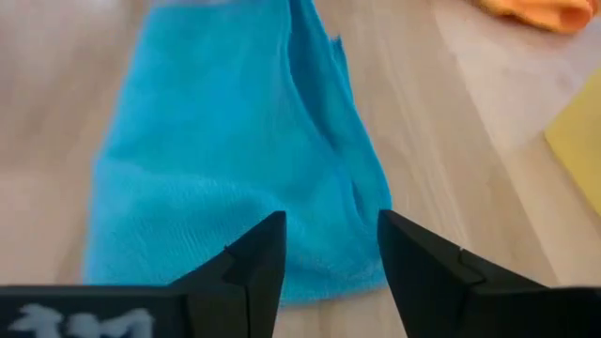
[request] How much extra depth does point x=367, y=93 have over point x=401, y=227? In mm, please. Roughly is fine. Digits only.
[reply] 150
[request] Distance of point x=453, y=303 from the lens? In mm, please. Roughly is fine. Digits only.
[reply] 62
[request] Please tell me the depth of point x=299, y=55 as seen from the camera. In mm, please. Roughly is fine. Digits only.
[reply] 235
